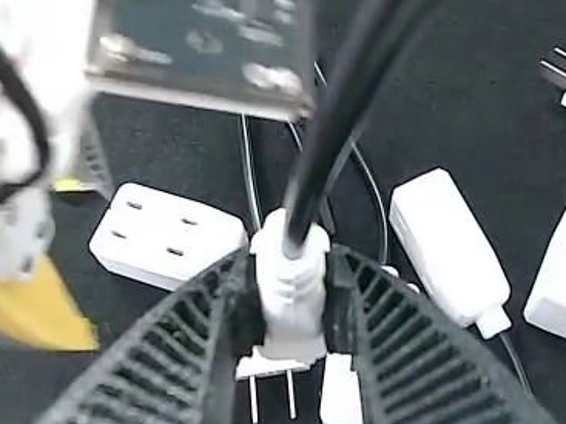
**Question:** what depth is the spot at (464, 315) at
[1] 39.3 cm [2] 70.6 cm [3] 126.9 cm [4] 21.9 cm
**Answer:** [4] 21.9 cm

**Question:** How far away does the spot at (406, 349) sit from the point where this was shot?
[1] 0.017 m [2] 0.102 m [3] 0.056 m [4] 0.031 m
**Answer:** [2] 0.102 m

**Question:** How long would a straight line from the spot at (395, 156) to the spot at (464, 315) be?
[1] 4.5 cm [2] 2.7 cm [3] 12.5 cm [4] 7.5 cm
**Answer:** [4] 7.5 cm

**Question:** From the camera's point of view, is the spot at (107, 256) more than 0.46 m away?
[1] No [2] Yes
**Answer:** [1] No

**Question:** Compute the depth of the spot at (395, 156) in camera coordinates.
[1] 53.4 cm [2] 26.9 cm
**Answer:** [2] 26.9 cm

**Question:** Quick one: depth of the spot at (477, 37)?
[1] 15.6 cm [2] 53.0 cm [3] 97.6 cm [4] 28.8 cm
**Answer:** [4] 28.8 cm

